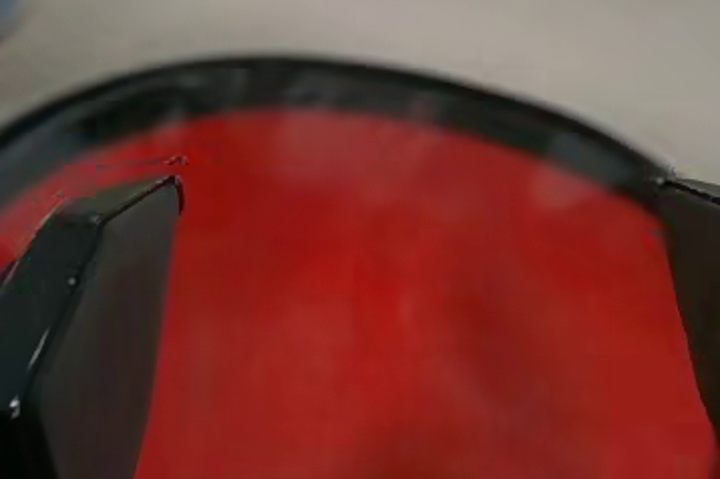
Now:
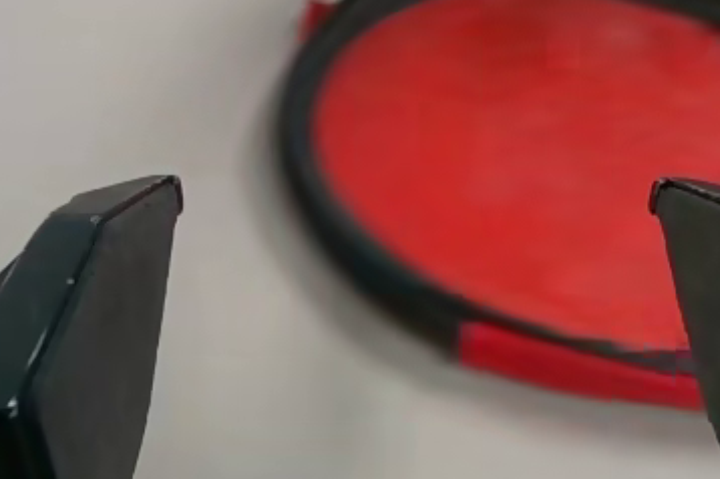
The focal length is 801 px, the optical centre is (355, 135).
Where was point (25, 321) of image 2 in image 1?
on the gripper
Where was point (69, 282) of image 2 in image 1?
on the gripper
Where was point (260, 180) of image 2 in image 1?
hidden
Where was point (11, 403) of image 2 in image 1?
on the gripper
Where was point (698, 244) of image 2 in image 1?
on the gripper
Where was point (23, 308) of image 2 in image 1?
on the gripper
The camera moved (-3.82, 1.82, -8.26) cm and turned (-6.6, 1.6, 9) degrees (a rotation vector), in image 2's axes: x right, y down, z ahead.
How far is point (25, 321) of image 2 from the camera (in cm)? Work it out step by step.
Same point in image 1: it moves with the camera, so can't triangulate
Depth by eye ≈ 6.5 cm
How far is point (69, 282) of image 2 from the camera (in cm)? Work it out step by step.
Same point in image 1: it moves with the camera, so can't triangulate
Depth by eye ≈ 6.8 cm
